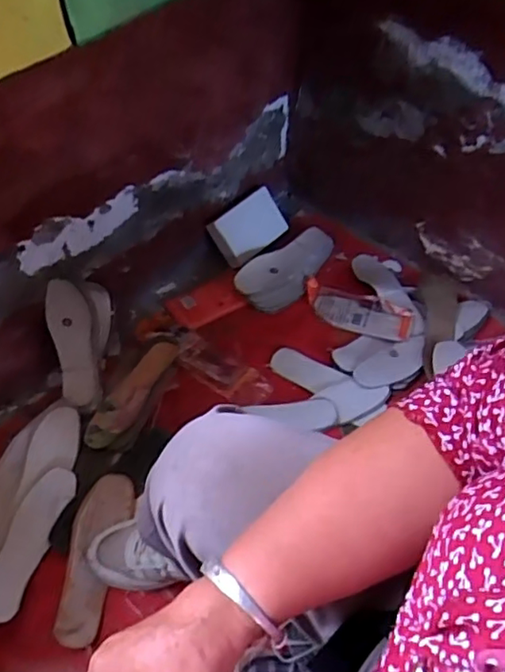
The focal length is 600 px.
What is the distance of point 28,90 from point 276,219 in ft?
1.929

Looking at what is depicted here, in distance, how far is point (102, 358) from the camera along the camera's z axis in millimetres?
1034

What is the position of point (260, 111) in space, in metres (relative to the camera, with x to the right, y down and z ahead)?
(0.016, -0.424, 1.127)

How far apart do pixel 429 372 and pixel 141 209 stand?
0.567 meters

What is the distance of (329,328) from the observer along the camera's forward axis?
1.102m

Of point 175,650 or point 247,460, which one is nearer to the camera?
point 175,650

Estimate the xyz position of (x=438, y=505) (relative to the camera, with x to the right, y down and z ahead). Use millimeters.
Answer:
(114, 104, 369)

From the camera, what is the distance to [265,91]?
3.639 feet

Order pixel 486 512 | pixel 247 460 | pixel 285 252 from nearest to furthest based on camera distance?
pixel 486 512
pixel 247 460
pixel 285 252

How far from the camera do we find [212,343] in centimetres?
105.8

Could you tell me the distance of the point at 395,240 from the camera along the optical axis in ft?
3.885

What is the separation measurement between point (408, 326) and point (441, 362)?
0.291 feet

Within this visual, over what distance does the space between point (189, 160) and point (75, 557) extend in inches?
25.88

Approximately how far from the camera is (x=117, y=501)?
0.875 m

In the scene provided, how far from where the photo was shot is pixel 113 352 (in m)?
1.060

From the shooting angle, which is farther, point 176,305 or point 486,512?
point 176,305

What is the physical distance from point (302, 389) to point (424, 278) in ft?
1.191

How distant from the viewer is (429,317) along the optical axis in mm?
1092

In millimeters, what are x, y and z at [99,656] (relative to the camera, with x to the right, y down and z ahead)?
(-83, 173, 323)

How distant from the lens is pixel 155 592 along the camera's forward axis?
830 millimetres

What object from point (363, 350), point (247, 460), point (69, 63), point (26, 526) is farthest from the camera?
point (363, 350)

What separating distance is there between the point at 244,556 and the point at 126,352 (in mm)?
750

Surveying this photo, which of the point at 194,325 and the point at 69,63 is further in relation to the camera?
the point at 194,325
